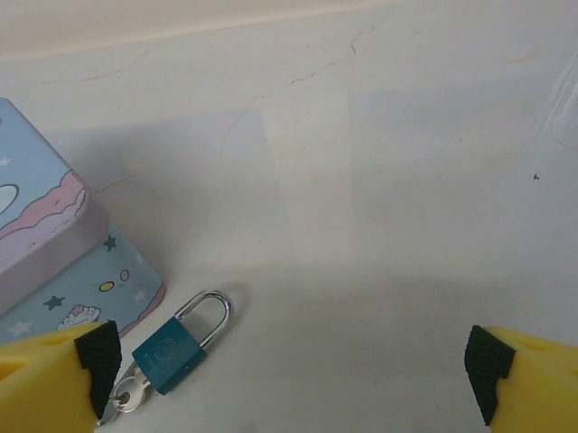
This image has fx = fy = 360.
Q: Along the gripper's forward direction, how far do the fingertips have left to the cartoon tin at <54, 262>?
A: Counting only the direction the gripper points, the cartoon tin at <54, 262> is ahead of the jaw tips by 3.7 cm.
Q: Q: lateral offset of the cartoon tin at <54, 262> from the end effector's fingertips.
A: I need to move sideways to line up with the cartoon tin at <54, 262>, and the move is 8.6 cm to the left.
